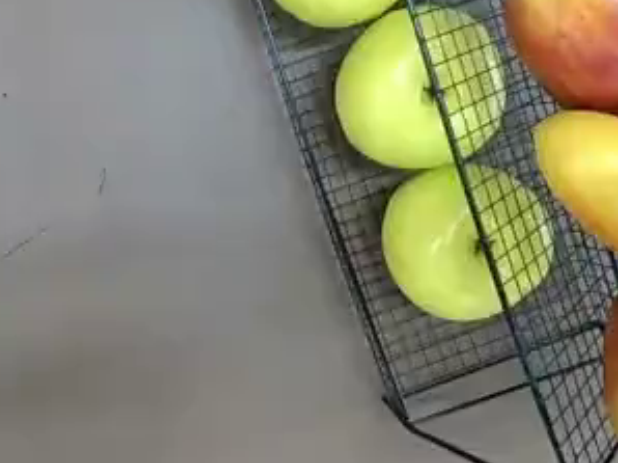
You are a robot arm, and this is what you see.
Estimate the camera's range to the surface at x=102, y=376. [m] 0.609
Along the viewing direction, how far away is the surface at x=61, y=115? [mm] 583
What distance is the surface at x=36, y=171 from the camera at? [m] 0.584
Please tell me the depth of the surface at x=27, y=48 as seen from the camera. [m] 0.574
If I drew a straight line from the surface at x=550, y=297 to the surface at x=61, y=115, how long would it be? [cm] 39.7
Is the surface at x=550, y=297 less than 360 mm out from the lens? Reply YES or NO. NO
